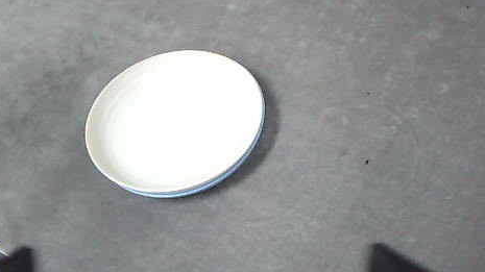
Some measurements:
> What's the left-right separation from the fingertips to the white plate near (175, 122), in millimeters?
Left by 30 millimeters.
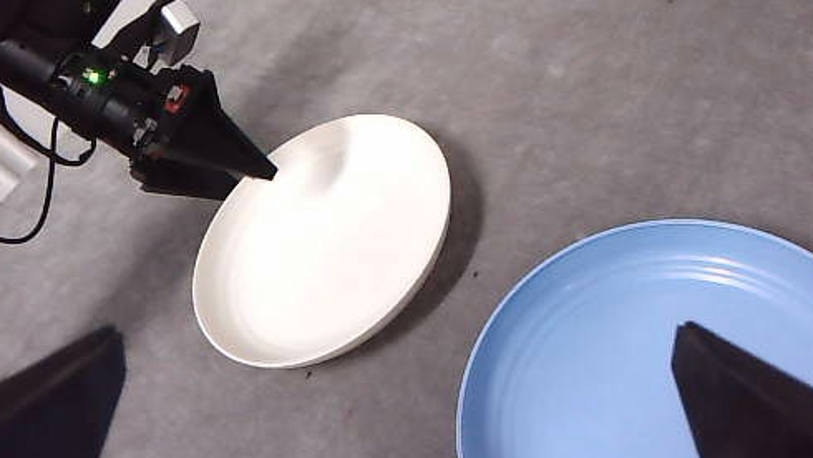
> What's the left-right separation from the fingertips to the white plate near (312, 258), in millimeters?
Left by 59 millimeters.
